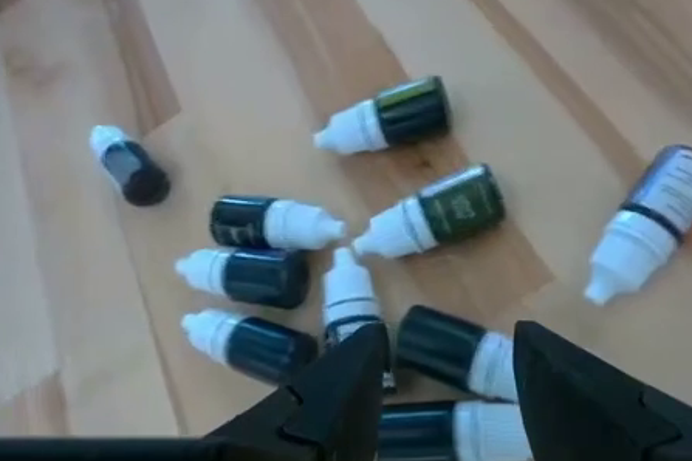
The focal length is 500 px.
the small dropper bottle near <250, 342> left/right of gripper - left
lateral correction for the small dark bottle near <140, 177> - left
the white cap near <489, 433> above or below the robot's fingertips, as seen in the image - below
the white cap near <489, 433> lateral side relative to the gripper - right
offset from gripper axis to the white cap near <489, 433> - right 1 cm, down 3 cm
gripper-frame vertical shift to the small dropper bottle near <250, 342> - down 2 cm
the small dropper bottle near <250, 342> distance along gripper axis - 4 cm
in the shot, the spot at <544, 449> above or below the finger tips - below
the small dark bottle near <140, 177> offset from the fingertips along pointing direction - 10 cm
